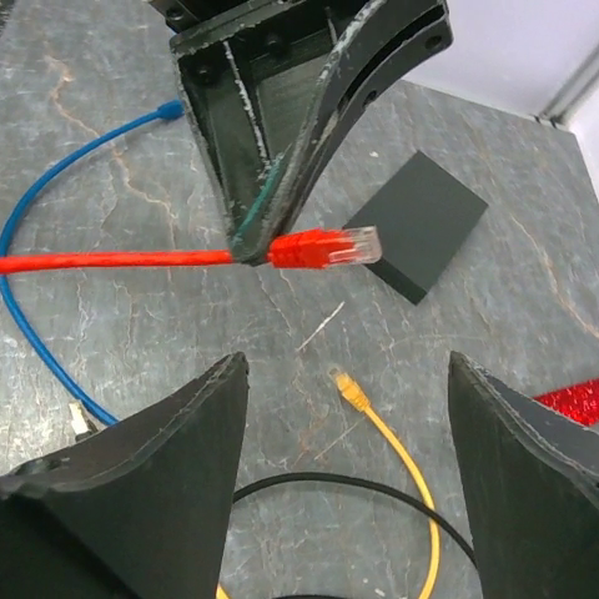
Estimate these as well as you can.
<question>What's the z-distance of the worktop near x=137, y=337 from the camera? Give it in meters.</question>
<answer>0.403 meters from the camera.</answer>
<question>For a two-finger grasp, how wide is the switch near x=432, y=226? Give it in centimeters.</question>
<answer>Looks like 9.8 centimeters.</answer>
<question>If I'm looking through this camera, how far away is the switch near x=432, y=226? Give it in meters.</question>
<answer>I'd say 0.541 meters.</answer>
